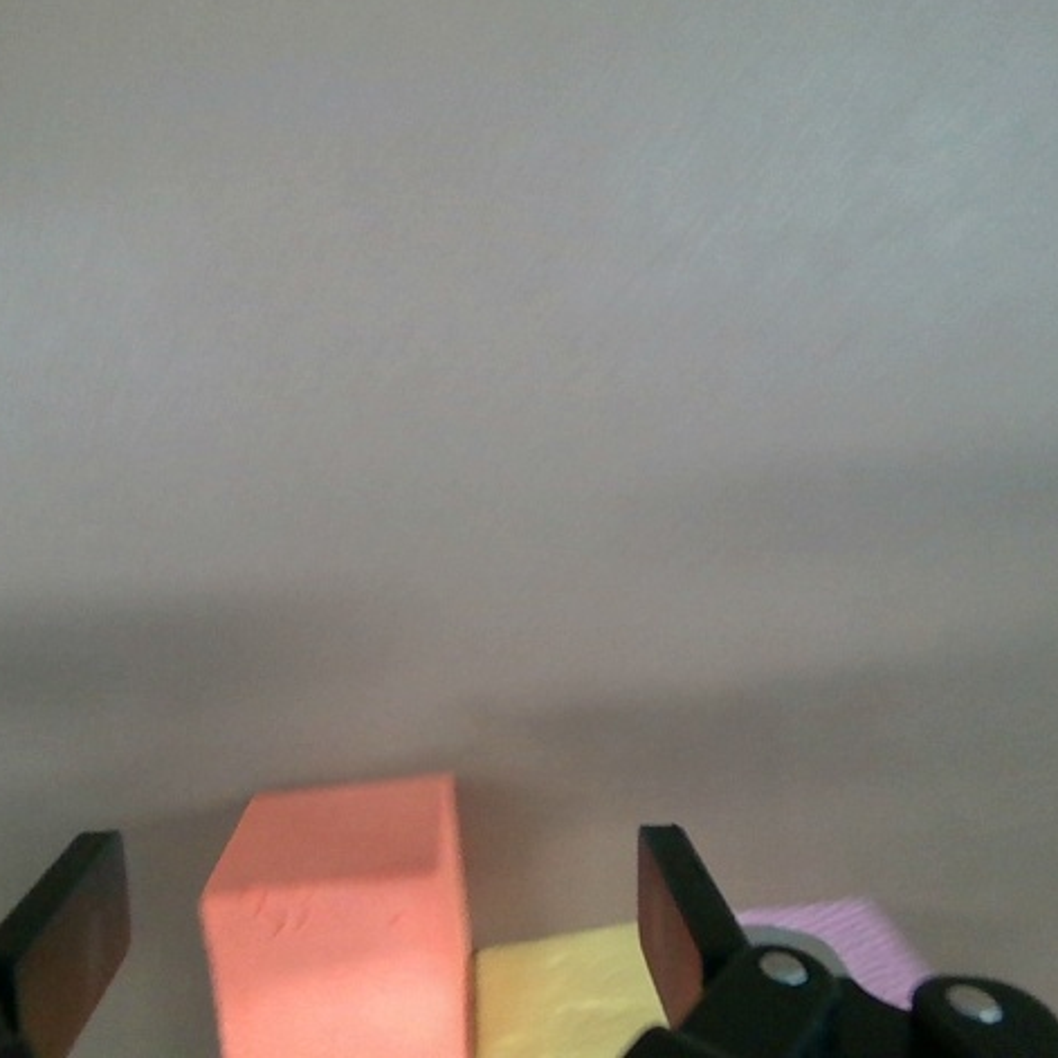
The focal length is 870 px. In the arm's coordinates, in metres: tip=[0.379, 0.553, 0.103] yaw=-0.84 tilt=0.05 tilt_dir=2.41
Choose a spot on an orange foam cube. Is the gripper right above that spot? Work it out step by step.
Orange foam cube: pixel (338, 915)
Spot straight below the gripper: (422, 676)
Offset right in the picture ≈ -0.017 m
Offset up in the picture ≈ -0.041 m
Picture right, in the arm's axes = (cos(yaw), sin(yaw)) = (cos(-0.84), sin(-0.84)) = (0.667, -0.745)
Picture up, in the arm's axes = (-sin(yaw), cos(yaw)) = (0.745, 0.667)
Move = offset right × picture right + offset up × picture up = -0.017 × (0.667, -0.745) + (-0.041) × (0.745, 0.667) = (-0.042, -0.015) m
Target = tip + move = (0.379, 0.553) + (-0.042, -0.015) = (0.337, 0.538) m
Length of the move = √((-0.042)² + (-0.015)²) = 0.045 m
Lined up (within 0.02 m)? 0.045 ≥ 0.02, so no
